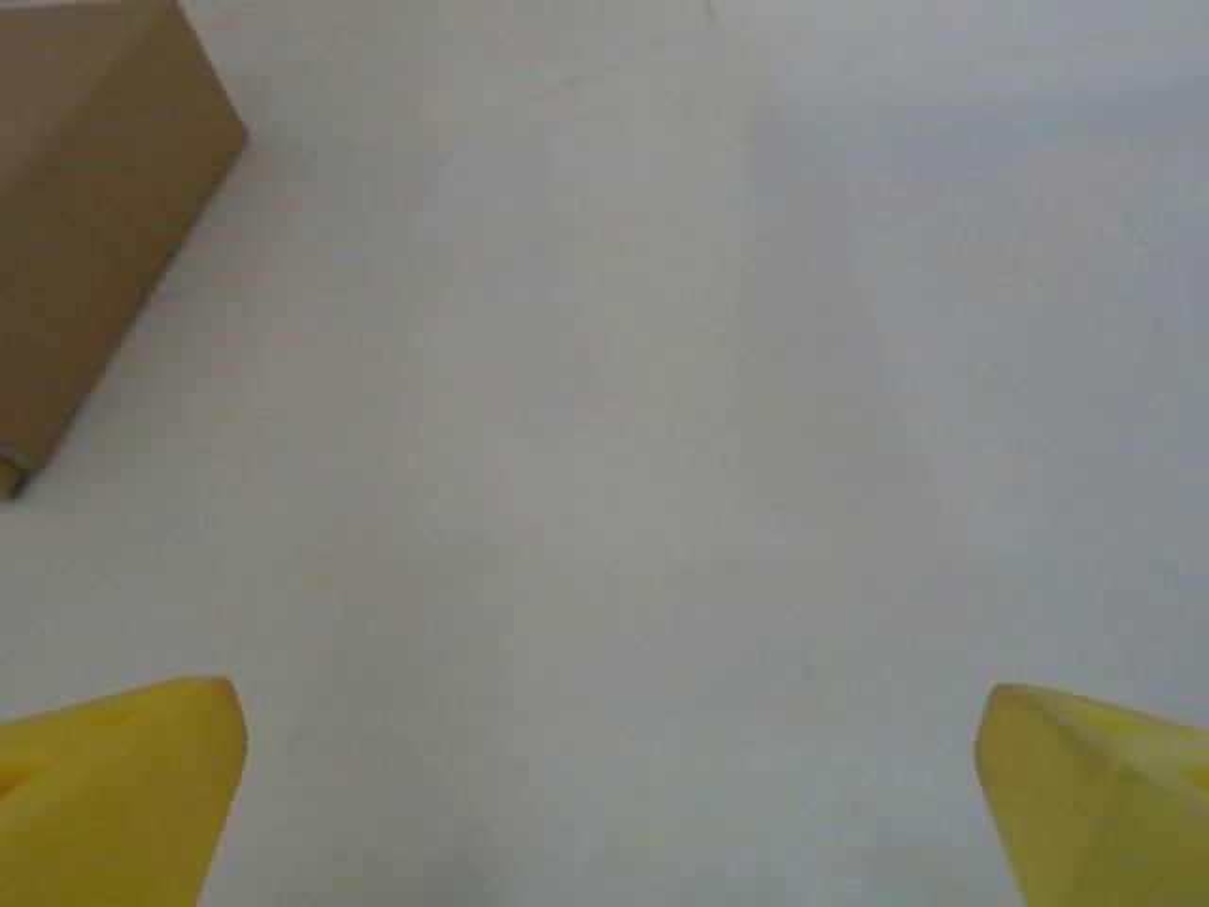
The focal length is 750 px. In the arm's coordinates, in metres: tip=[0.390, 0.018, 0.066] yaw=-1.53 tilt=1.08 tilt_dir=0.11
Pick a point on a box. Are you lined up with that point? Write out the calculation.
Box: at (123, 133)
Going straight down, the gripper lands at: (640, 795)
Gap right in the picture ≈ -0.146 m
Gap up in the picture ≈ 0.173 m
Picture right, in the arm's axes = (cos(yaw), sin(yaw)) = (cos(-1.53), sin(-1.53)) = (0.041, -0.999)
Picture up, in the arm's axes = (-sin(yaw), cos(yaw)) = (0.999, 0.041)
Move = gap right × picture right + gap up × picture up = -0.146 × (0.041, -0.999) + 0.173 × (0.999, 0.041) = (0.167, 0.153) m
Goal = tip + move = (0.390, 0.018) + (0.167, 0.153) = (0.557, 0.171) m
Length of the move = √(0.167² + 0.153²) = 0.226 m
Lined up (within 0.02 m)? 0.226 ≥ 0.02, so no
